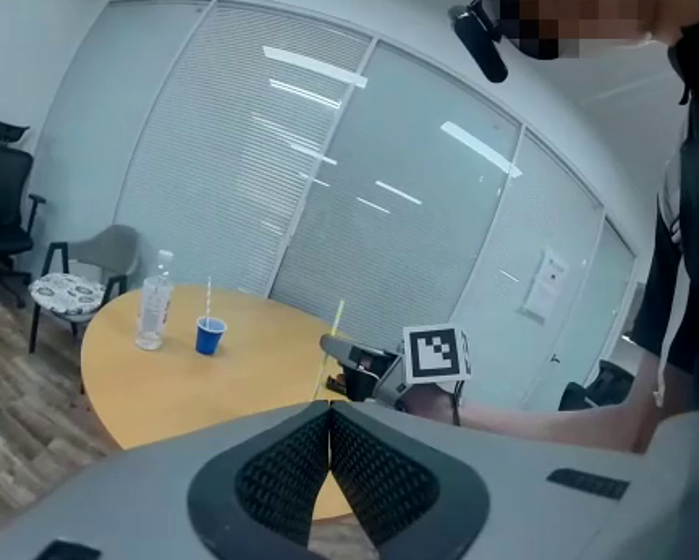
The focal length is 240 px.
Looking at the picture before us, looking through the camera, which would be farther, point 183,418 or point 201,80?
point 201,80

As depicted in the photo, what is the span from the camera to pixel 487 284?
4.889ft

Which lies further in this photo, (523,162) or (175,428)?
(523,162)

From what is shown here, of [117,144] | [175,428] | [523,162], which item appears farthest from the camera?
[523,162]

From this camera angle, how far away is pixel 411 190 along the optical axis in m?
1.32

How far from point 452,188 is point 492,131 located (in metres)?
0.52

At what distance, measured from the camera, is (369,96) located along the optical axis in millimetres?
1195

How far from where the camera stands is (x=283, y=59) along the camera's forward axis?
1.09m

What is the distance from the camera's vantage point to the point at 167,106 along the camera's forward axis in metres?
1.03

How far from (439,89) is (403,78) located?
9.09 inches

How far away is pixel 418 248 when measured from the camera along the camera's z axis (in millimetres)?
1383

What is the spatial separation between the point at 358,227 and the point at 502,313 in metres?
1.16

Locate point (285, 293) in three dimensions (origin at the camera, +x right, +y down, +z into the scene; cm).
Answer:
(-35.7, 7.8, 132.9)

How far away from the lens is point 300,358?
0.75 meters

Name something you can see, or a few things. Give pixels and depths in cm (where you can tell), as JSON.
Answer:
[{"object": "blue cup", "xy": [211, 334], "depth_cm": 52.4}, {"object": "clear bottle", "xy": [152, 300]}]

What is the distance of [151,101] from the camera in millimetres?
1004

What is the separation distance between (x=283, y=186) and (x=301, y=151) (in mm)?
219

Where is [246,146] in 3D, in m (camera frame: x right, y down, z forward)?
(-0.550, -0.735, 1.160)
